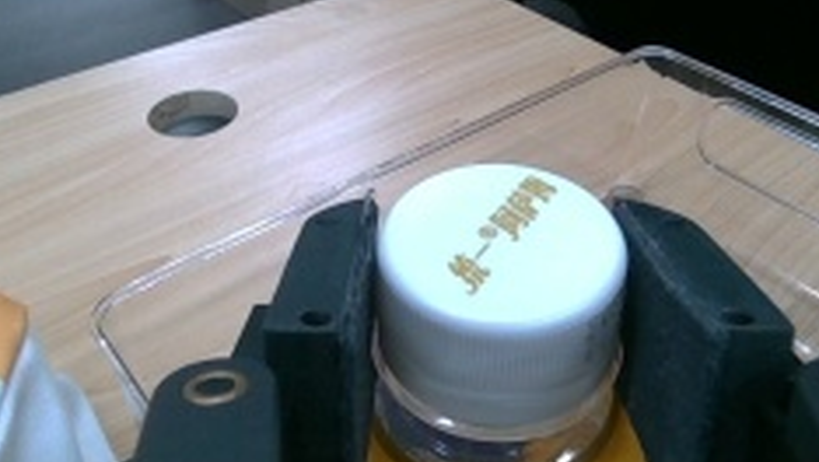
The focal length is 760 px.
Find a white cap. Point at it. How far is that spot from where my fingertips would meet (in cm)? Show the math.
Where the fingertips would meet: pixel (482, 271), depth ≈ 11.4 cm
White cap: pixel (502, 253), depth ≈ 8.5 cm
Forward = object depth - fingertip depth = 8.5 - 11.4 = -2.9 cm
Right of the fingertips ≈ 0.0 cm
Down from the fingertips ≈ -0.4 cm
Distance = sqrt(forward^2 + right^2 + down^2) = sqrt((-2.9)^2 + 0.0^2 + (-0.4)^2) = 2.9 cm
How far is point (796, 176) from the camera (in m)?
0.354
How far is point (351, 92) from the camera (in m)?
0.453
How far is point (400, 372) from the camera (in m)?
0.085
